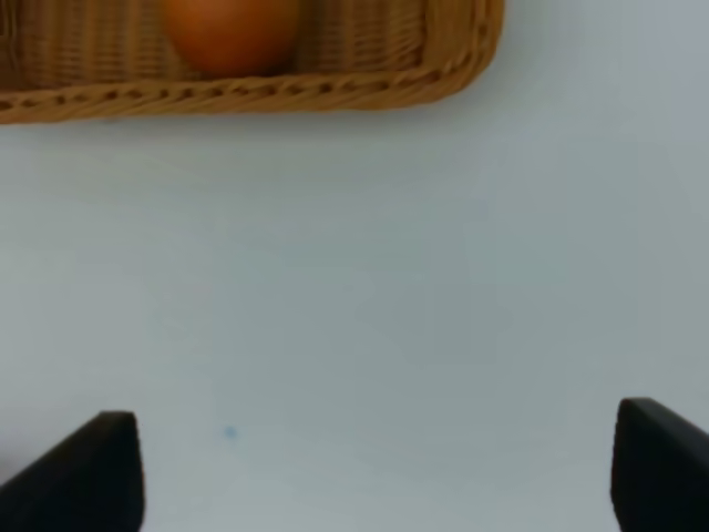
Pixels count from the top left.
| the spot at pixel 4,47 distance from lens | 38.4 centimeters |
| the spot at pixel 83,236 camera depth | 39.4 centimeters |
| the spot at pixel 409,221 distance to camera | 38.0 centimeters |
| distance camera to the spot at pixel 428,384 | 36.5 centimeters |
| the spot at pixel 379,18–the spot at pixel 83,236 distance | 21.2 centimeters |
